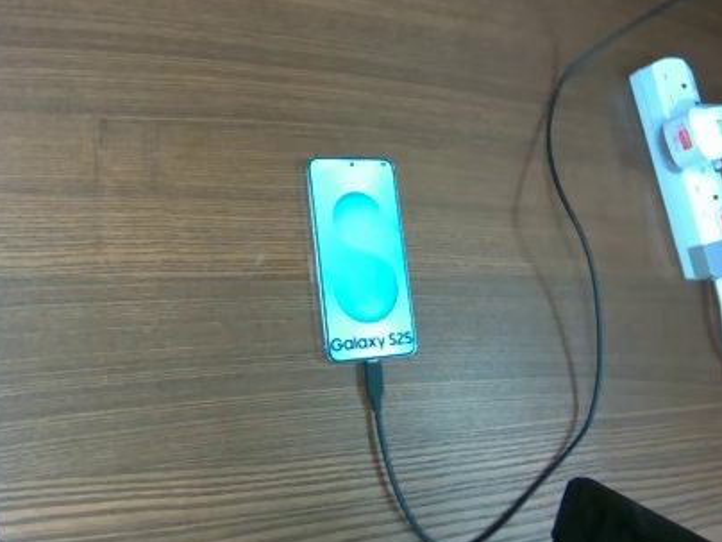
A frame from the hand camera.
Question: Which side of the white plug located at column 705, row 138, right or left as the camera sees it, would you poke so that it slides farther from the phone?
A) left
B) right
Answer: A

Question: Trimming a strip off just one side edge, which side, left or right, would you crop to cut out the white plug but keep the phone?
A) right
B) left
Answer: A

